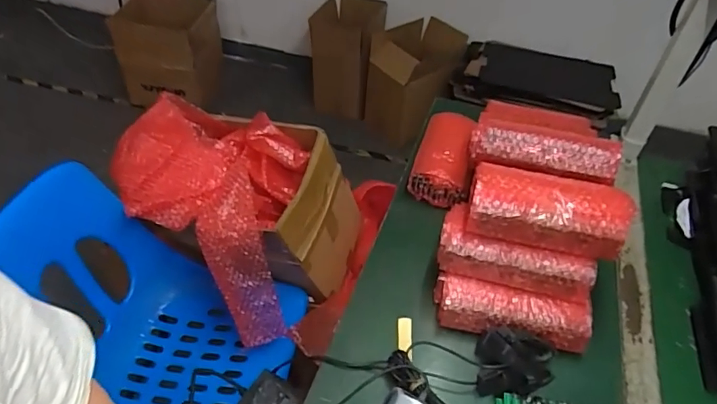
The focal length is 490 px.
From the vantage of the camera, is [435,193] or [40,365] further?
[435,193]

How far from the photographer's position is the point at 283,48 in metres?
2.733

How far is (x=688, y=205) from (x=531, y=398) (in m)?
0.536

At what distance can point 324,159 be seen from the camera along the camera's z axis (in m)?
1.036

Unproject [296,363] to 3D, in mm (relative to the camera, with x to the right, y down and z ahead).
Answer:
(-126, 326, 995)

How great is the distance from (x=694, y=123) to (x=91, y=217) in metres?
1.220

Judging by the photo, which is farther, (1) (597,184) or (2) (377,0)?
(2) (377,0)

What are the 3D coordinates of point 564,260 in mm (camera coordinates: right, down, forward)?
(279, 79, 667)

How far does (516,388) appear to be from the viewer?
0.624 meters

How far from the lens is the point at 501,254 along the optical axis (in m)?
0.676

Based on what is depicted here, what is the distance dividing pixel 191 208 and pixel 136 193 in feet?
0.391

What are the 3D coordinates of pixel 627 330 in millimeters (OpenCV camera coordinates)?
(402, 192, 733)

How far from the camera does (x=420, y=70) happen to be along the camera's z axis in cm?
197.6

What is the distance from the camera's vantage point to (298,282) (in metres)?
1.110

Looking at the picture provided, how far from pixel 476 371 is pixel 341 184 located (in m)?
0.588

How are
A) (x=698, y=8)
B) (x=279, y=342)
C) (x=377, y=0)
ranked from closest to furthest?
1. (x=698, y=8)
2. (x=279, y=342)
3. (x=377, y=0)

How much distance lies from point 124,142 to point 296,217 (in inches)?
16.51

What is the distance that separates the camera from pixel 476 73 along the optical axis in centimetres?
206.9

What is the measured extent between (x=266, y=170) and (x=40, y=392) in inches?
29.94

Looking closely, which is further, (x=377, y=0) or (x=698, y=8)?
(x=377, y=0)

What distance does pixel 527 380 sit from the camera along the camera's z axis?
1.977ft

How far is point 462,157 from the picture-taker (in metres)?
0.894

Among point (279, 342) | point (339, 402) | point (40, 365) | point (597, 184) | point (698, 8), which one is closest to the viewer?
point (40, 365)
